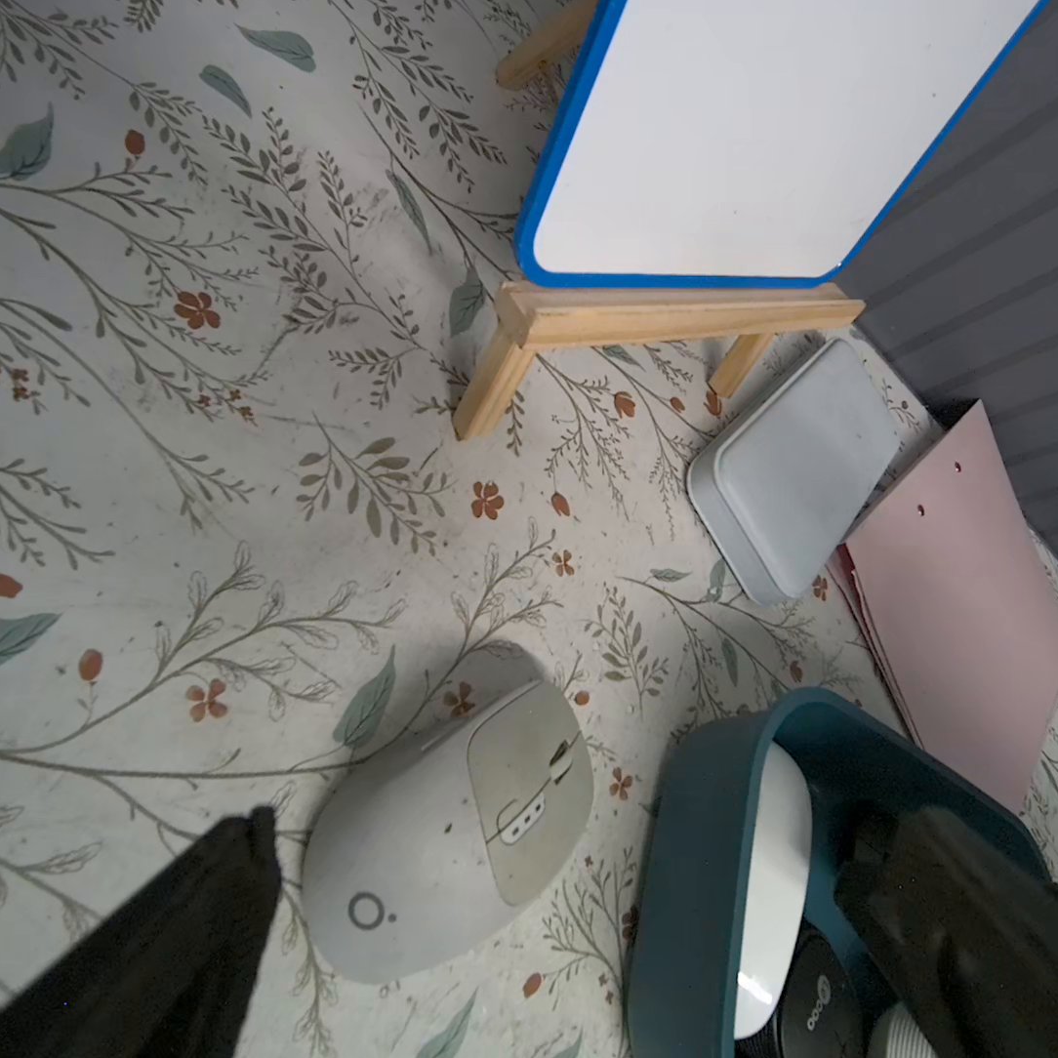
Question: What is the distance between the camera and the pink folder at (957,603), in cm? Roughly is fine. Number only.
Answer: 48

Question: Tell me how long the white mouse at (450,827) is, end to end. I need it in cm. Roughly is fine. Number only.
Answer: 10

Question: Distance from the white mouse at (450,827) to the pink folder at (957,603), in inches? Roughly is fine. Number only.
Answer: 17

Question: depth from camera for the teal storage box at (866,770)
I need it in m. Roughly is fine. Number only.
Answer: 0.33

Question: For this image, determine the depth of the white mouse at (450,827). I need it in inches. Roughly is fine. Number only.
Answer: 8

